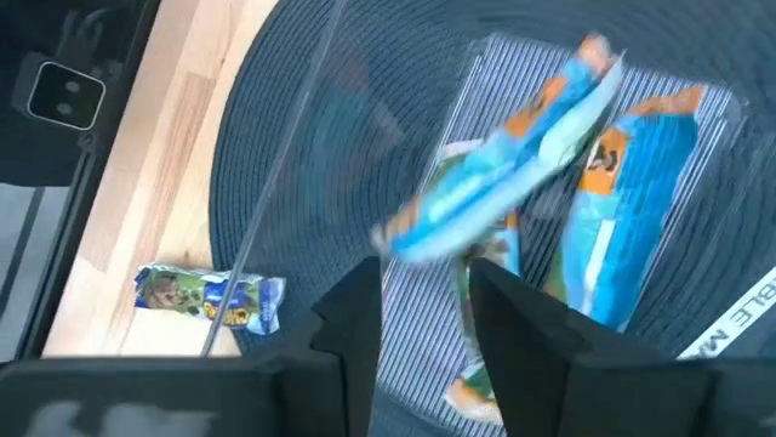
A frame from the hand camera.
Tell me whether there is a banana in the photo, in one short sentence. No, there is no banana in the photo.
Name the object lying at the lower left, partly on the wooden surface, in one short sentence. It is a small packet in a colourful printed wrapper.
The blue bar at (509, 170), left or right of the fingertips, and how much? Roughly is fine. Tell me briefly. My estimate is 4cm to the right.
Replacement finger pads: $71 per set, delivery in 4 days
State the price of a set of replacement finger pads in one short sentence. A set of replacement finger pads costs $71.
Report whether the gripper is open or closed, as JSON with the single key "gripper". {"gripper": "open"}
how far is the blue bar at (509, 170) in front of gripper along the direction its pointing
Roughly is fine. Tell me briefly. Approximately 7cm.
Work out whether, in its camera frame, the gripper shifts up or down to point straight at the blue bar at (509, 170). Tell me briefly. Up in the wrist-cam view.
